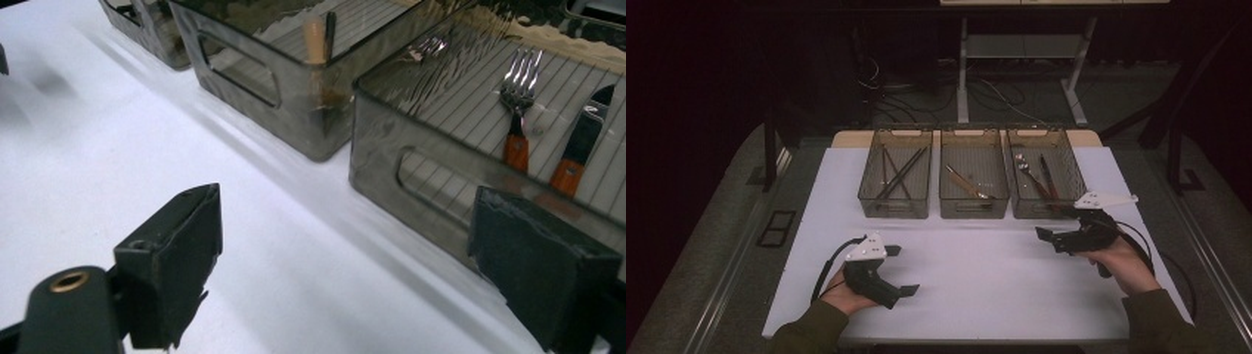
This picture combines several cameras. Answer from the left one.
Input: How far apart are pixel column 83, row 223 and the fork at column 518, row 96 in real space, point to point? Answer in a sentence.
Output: A straight line from pixel column 83, row 223 to the fork at column 518, row 96 would be 32.8 centimeters long.
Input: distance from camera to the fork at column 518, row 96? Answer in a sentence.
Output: The estimated depth of the fork at column 518, row 96 from the camera is 25.4 centimeters.
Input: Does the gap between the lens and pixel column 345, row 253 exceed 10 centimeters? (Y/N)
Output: Y.
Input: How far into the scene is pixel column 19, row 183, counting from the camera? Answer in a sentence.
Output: The camera is separated from pixel column 19, row 183 by 22.5 centimeters.
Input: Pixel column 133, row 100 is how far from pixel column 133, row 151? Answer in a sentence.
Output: The vector from pixel column 133, row 151 to pixel column 133, row 100 has a length of 6.4 centimeters.
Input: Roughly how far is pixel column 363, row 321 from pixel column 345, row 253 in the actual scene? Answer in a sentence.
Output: Pixel column 345, row 253 lies at a distance from pixel column 363, row 321 of about 3.8 centimeters.
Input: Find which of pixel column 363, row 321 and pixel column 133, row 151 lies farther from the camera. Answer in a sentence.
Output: Between pixel column 363, row 321 and pixel column 133, row 151, the greater distance from the camera belongs to pixel column 133, row 151.
